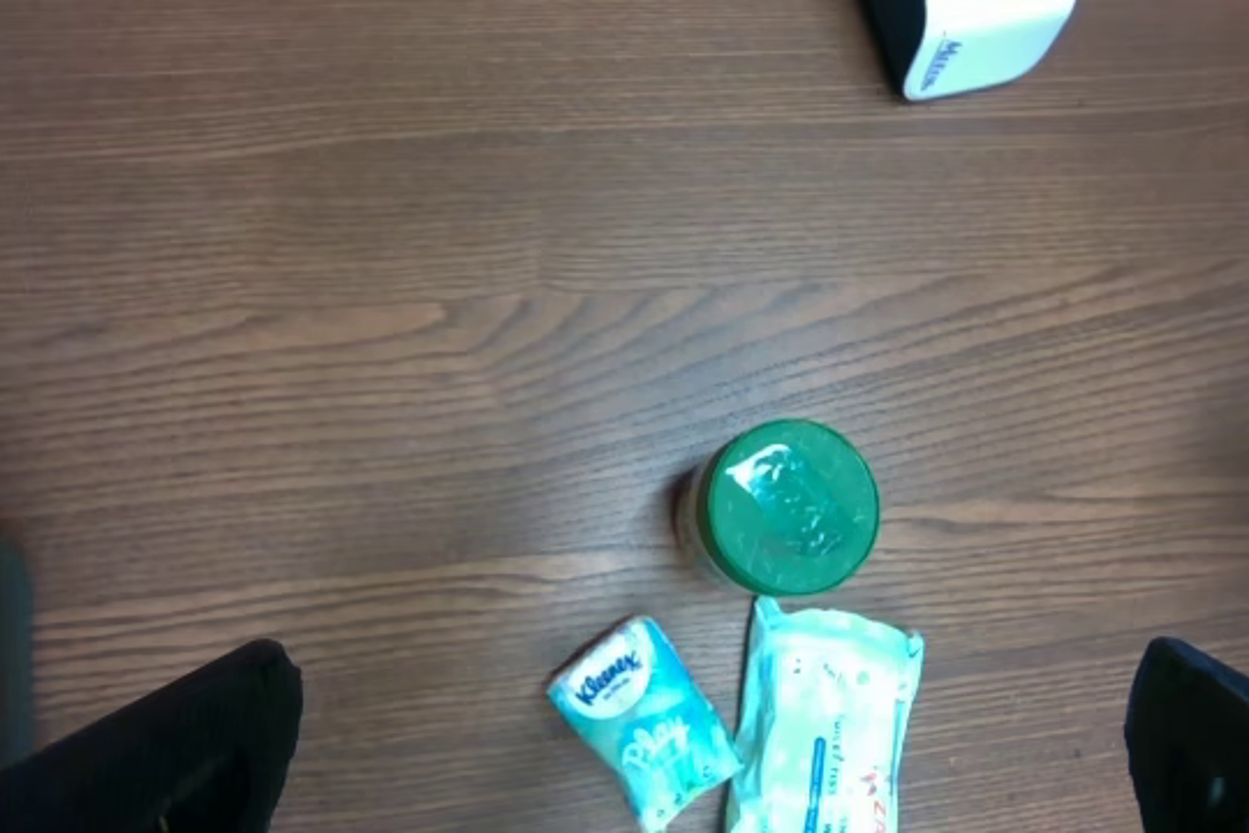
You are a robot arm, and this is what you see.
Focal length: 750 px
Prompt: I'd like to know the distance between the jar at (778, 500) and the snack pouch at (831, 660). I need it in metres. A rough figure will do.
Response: 0.10

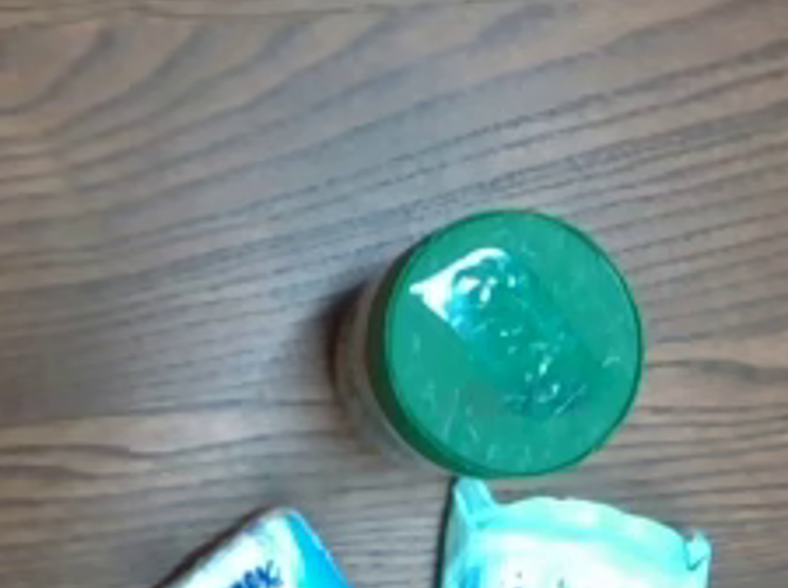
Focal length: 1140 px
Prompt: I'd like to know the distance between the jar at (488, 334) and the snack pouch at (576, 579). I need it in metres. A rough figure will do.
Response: 0.10

